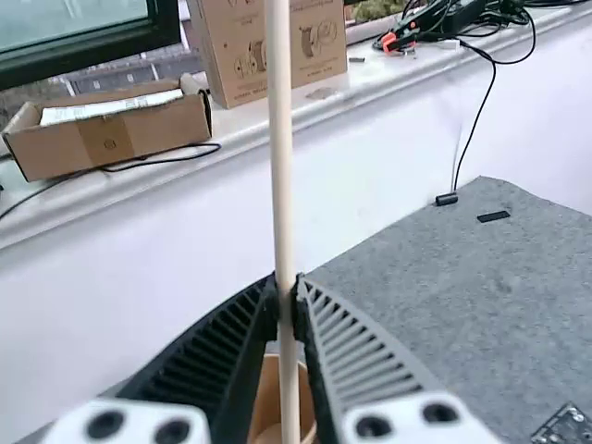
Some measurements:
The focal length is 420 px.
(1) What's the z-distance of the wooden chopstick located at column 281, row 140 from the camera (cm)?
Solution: Around 11.8 centimeters.
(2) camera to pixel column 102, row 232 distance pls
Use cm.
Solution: Around 44.3 centimeters.
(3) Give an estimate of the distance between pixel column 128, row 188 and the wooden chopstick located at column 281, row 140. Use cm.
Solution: Around 34.0 centimeters.
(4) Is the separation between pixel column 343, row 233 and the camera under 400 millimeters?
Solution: No.
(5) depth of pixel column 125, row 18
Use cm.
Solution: Around 72.0 centimeters.
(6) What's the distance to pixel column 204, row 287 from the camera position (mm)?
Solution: Around 544 millimeters.
